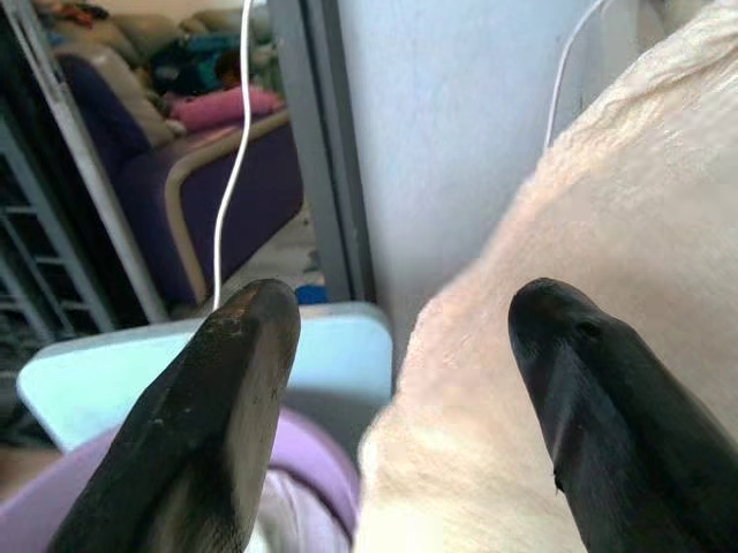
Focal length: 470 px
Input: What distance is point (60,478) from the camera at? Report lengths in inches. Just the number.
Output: 15.5
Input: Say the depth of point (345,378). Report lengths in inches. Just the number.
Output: 17.3
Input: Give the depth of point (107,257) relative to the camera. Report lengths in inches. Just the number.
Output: 45.0
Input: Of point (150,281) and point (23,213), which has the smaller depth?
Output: point (23,213)
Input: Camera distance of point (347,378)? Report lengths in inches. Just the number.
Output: 17.3
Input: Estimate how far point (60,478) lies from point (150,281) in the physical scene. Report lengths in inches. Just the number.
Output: 35.7
